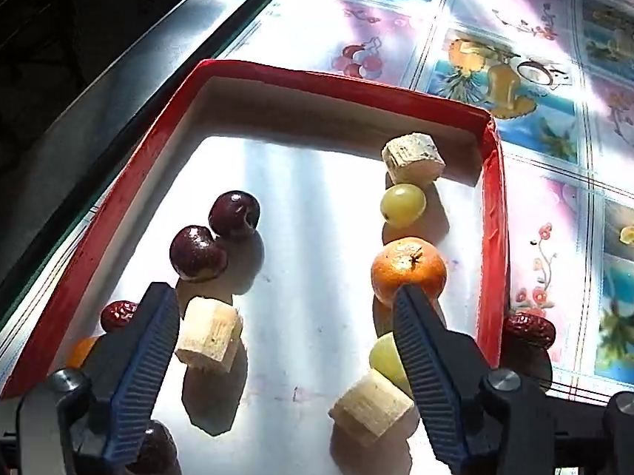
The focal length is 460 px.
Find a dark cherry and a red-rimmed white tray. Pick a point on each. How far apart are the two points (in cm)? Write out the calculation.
Dark cherry: pixel (235, 211), depth ≈ 23.5 cm
Red-rimmed white tray: pixel (292, 137), depth ≈ 29.4 cm
Offset in the image plane ≈ 5.2 cm
Depth offset = 29.4 - 23.5 = 5.9 cm
Total distance = √(offset in the image plane² + depth offset²) = √(5.2² + 5.9²) = 7.9 cm
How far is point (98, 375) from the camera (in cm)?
7.8
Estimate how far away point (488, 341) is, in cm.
18.2
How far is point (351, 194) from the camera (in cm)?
26.4
